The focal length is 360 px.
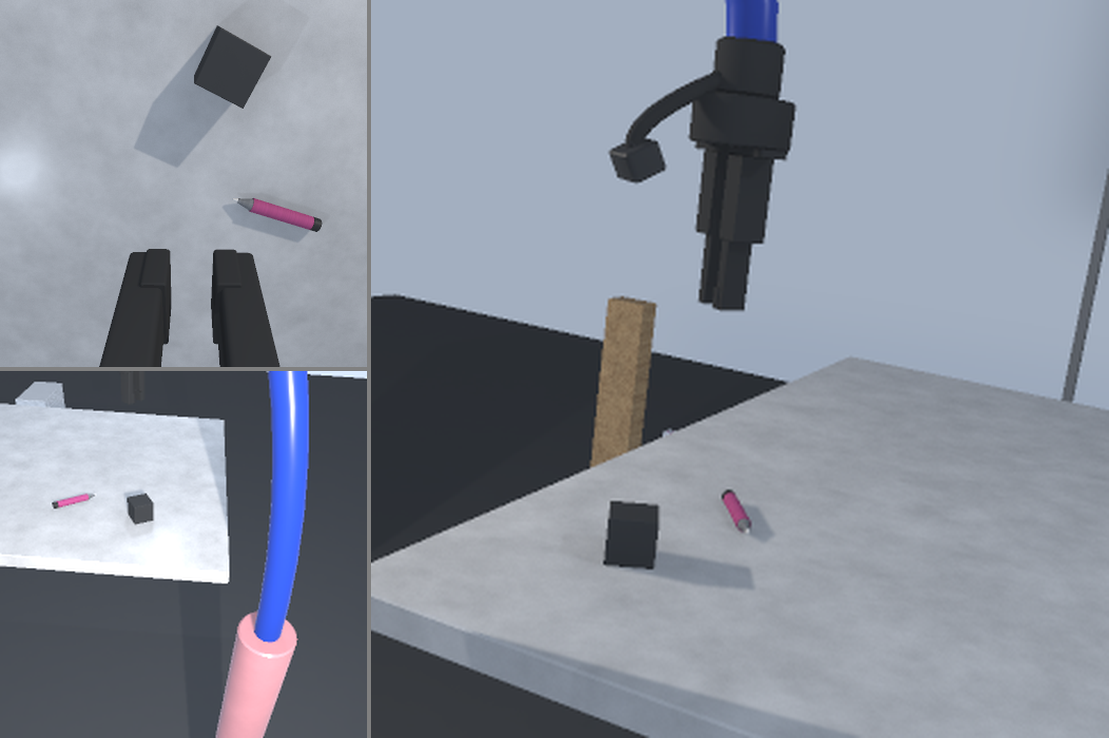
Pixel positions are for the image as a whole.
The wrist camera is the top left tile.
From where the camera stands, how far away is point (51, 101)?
0.331 meters

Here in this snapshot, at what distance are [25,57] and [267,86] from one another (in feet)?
0.676

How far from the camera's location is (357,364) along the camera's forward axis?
0.470m

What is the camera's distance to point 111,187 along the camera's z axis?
0.364 metres

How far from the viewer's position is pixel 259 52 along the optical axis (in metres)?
0.266

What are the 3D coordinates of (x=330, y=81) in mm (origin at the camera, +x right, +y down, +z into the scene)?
(130, -89, 314)

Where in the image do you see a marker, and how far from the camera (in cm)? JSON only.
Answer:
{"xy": [280, 213], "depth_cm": 35.6}

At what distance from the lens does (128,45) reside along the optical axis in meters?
0.308

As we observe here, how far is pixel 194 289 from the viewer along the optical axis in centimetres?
41.9

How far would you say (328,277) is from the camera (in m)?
0.407

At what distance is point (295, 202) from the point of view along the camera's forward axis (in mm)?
366

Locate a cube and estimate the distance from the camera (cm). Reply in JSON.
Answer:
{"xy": [230, 67], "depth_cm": 27.2}

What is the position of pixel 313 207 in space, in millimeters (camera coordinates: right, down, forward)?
(138, 25, 367)

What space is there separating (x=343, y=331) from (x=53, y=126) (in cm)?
42.3

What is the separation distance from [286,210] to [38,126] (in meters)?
0.251
